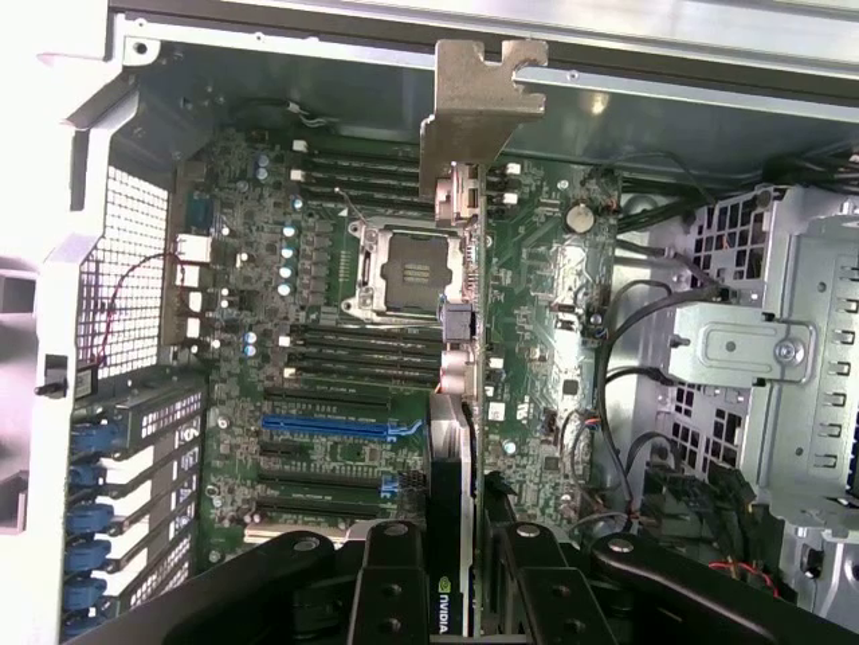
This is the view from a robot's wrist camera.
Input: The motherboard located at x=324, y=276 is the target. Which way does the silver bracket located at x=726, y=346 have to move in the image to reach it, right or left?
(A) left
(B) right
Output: A
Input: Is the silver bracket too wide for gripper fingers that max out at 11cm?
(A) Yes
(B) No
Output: B
